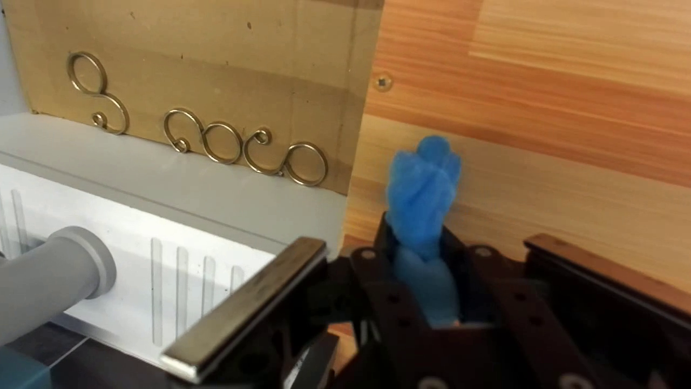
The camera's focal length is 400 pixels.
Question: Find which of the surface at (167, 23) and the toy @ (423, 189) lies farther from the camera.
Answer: surface at (167, 23)

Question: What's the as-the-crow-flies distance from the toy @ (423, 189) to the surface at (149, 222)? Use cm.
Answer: 17.7

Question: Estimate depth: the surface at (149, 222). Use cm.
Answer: 24.3

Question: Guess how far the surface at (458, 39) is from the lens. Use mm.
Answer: 158

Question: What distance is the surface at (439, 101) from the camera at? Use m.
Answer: 0.168

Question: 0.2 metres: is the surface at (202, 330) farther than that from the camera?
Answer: no

